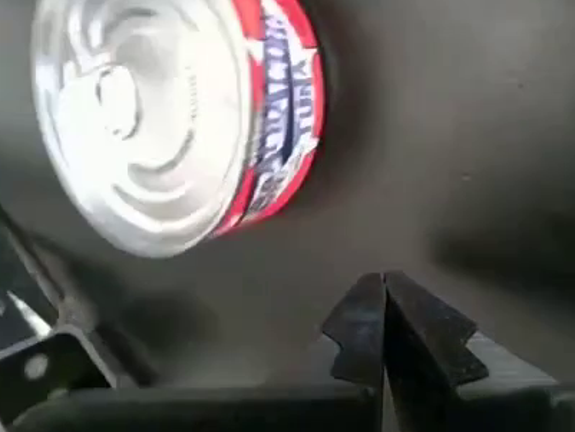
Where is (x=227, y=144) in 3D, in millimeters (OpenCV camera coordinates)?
(-13, -16, 107)

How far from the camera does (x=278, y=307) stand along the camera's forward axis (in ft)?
0.523

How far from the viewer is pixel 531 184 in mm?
102

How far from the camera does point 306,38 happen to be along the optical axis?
0.122 meters

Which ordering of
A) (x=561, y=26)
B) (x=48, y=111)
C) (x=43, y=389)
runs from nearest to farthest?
(x=561, y=26), (x=48, y=111), (x=43, y=389)

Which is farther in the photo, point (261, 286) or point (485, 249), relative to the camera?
point (261, 286)

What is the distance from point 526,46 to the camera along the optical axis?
0.316 feet

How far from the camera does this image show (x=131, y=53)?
0.380 feet

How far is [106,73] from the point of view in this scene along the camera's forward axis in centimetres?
12.1

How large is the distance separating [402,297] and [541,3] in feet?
0.227

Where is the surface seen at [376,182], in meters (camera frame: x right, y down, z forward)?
(0.025, -0.009, 0.127)

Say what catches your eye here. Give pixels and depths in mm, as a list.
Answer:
- can (175,109): 112 mm

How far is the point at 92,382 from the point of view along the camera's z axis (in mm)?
213

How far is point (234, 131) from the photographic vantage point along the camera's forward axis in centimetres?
10.6

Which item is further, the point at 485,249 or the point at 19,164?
the point at 19,164

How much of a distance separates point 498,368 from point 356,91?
85 mm

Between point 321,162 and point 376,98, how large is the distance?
0.083ft

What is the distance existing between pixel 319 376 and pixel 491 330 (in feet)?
0.244
